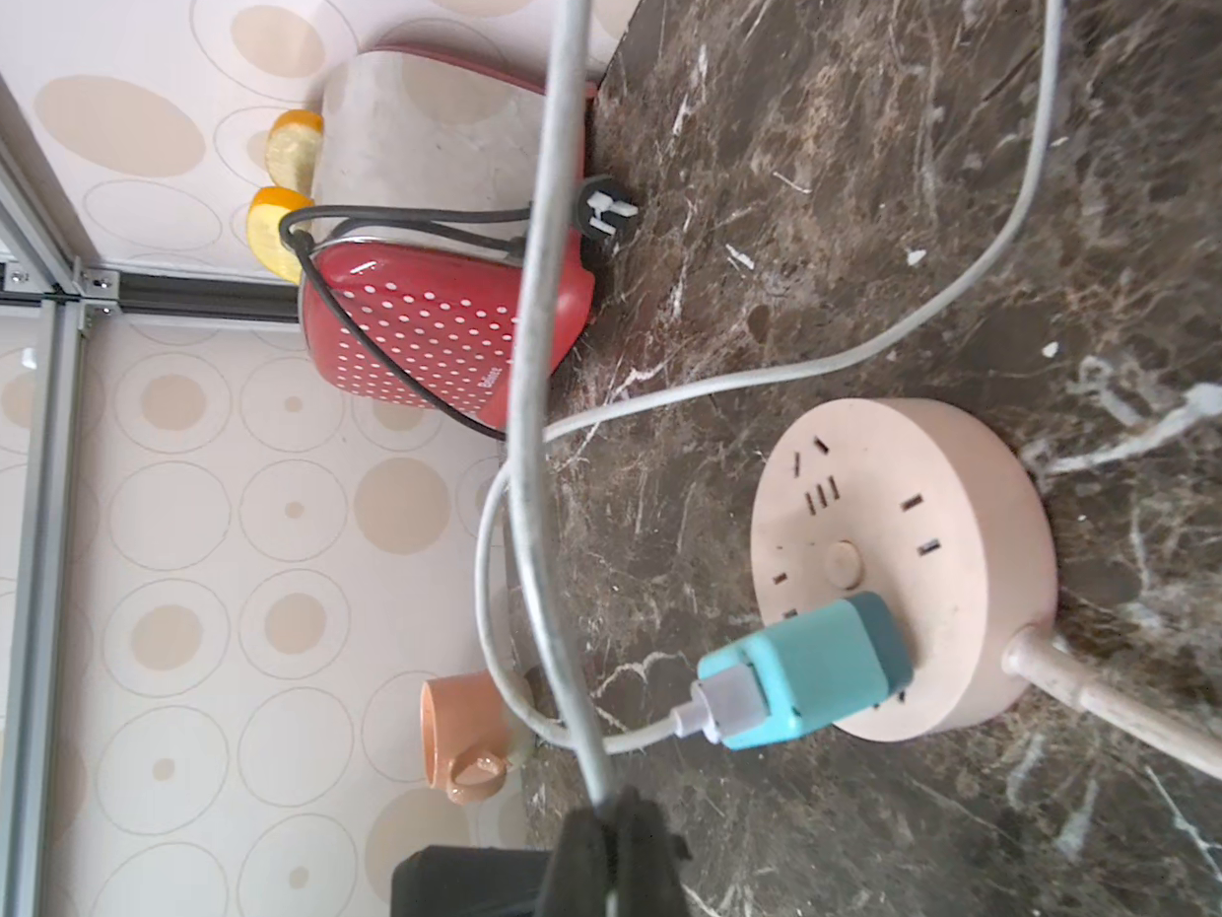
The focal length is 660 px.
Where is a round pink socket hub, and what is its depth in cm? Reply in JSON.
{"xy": [896, 497], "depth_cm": 19.4}
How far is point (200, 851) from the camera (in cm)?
61.5
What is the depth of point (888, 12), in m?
0.230
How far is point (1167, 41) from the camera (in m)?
0.155
